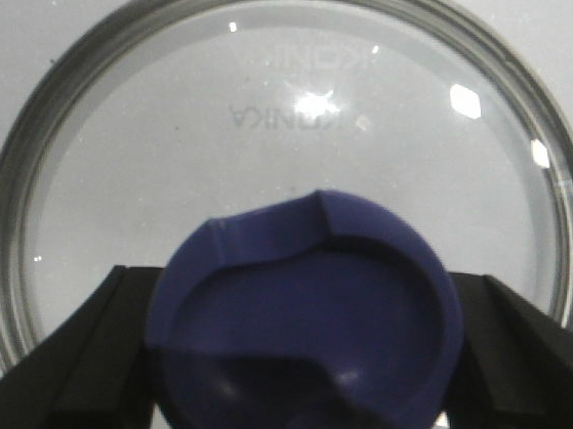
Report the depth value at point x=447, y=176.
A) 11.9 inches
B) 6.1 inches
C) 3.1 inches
B
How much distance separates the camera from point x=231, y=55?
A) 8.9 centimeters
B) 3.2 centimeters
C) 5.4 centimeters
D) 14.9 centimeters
D
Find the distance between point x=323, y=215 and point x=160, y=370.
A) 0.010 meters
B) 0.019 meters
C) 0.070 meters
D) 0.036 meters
D
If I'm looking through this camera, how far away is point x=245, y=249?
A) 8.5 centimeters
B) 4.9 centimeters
A
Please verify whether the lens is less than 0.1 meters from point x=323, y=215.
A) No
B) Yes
B
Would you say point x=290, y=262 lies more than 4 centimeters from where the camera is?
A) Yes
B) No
A
